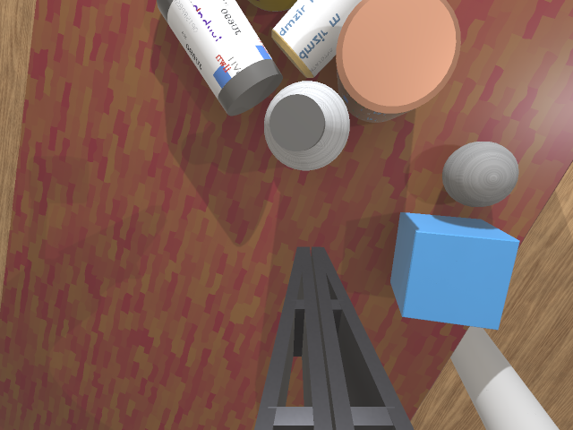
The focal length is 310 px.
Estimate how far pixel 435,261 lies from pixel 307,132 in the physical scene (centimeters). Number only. 16
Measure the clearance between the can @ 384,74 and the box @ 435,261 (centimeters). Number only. 9
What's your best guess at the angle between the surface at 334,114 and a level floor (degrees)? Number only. 61
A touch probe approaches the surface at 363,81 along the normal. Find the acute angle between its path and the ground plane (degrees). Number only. 90
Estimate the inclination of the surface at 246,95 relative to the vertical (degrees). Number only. 1
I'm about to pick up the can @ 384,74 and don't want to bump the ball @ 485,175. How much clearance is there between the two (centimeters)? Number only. 5
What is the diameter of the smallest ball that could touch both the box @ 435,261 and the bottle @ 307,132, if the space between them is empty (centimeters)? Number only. 9
